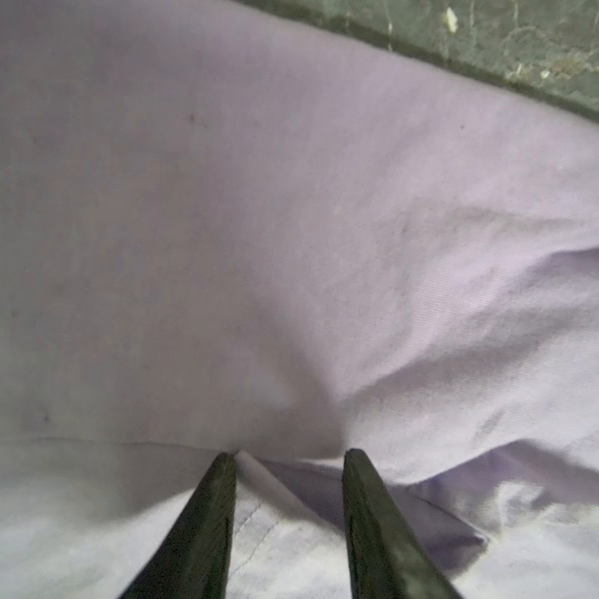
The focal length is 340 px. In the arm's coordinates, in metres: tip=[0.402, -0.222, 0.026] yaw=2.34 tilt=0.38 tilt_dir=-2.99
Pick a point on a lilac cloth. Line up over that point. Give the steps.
Lilac cloth: pixel (279, 233)
Where the gripper would land: (278, 452)
Gap right in the picture: about 0.000 m
Gap up in the picture: about 0.064 m
Picture right, in the arm's axes = (cos(yaw), sin(yaw)) = (cos(2.34), sin(2.34)) = (-0.696, 0.718)
Picture up, in the arm's axes = (-sin(yaw), cos(yaw)) = (-0.718, -0.696)
Move = gap right * picture right + gap up * picture up = 0.000 * (-0.696, 0.718) + 0.064 * (-0.718, -0.696) = (-0.046, -0.045) m
New position = tip + move = (0.402, -0.222) + (-0.046, -0.045) = (0.356, -0.267) m
Distance to move = sqrt((-0.046)^2 + (-0.045)^2) = 0.064 m
Already lined up (within 0.02 m)? 0.064 >= 0.02, so no
